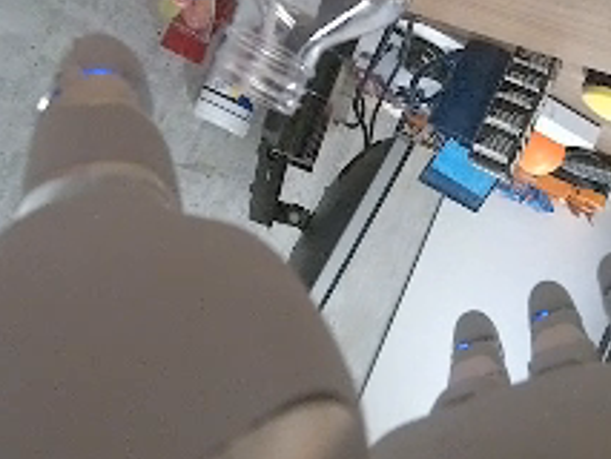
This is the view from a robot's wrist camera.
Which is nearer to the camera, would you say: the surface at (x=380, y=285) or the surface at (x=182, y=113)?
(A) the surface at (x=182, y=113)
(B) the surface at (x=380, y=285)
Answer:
(A) the surface at (x=182, y=113)
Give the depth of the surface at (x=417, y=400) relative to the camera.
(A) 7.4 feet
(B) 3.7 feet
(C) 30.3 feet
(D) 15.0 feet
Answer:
(A) 7.4 feet
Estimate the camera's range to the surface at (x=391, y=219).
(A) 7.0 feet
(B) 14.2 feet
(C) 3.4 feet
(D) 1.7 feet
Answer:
(A) 7.0 feet
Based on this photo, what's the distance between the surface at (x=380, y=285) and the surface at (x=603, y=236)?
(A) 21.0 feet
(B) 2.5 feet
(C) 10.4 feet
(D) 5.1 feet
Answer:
(B) 2.5 feet
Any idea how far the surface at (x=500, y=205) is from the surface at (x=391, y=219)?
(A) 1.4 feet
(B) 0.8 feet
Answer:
(A) 1.4 feet
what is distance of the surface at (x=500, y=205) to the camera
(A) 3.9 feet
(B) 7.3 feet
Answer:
(B) 7.3 feet
